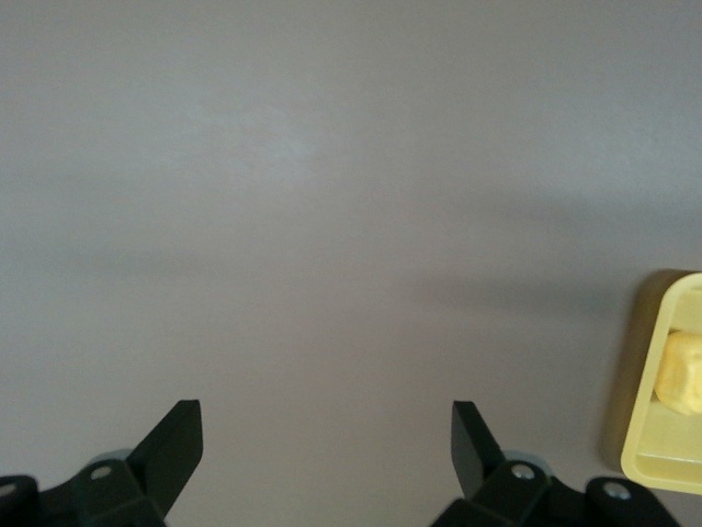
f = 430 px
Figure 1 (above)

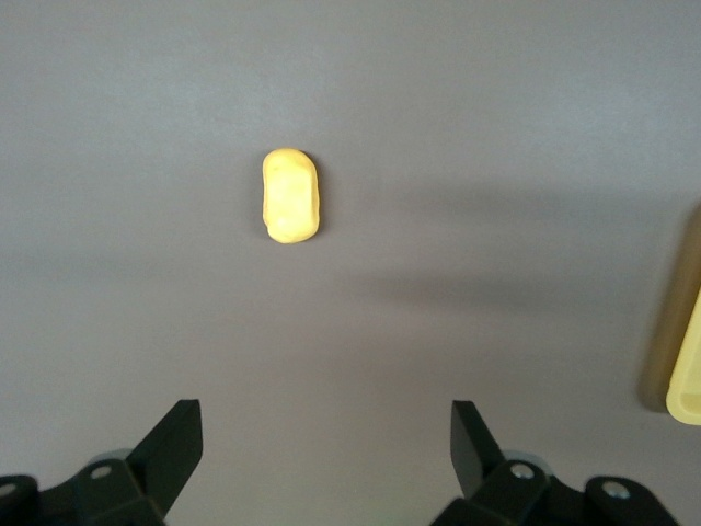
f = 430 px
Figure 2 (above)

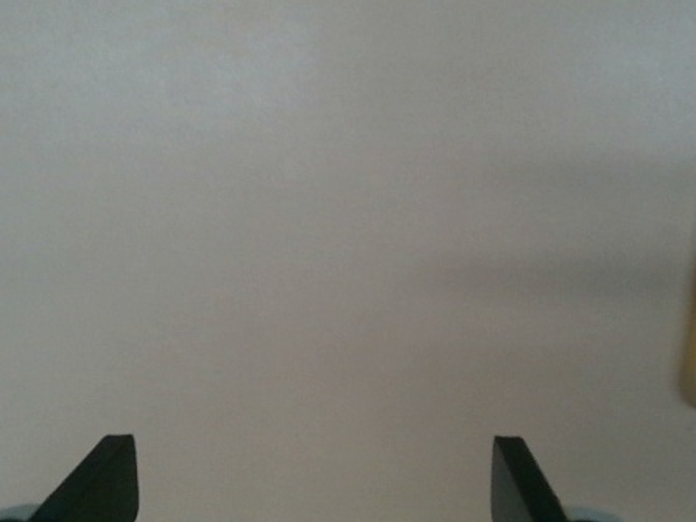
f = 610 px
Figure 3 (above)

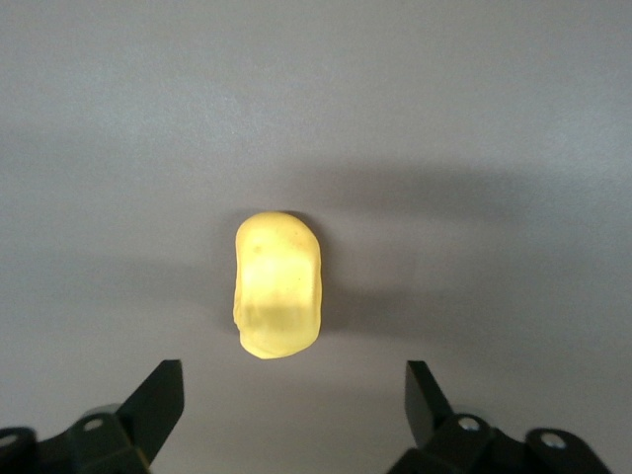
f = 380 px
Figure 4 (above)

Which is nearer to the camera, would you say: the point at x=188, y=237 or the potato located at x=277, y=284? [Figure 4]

The potato located at x=277, y=284

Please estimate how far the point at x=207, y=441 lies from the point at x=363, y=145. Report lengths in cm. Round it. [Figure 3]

About 35 centimeters

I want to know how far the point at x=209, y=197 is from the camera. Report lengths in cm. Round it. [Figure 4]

About 24 centimeters

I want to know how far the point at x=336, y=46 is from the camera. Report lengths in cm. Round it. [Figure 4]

About 22 centimeters

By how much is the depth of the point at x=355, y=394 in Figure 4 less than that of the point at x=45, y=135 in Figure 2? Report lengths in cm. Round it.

16 centimeters

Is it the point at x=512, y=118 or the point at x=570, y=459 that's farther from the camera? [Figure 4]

The point at x=512, y=118

